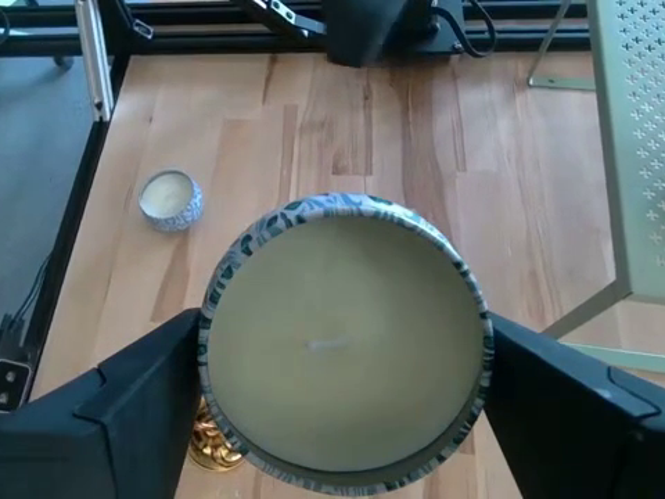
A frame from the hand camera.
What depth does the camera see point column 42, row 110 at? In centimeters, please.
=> Estimated at 163.3cm.
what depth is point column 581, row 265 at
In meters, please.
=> Somewhere near 0.449m.
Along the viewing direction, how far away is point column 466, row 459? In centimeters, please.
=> Close to 38.1cm.
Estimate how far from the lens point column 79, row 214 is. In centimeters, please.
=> Roughly 48.0cm from the viewpoint.
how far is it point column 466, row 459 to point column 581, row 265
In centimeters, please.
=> My estimate is 21.6cm.
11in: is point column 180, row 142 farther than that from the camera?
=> Yes.
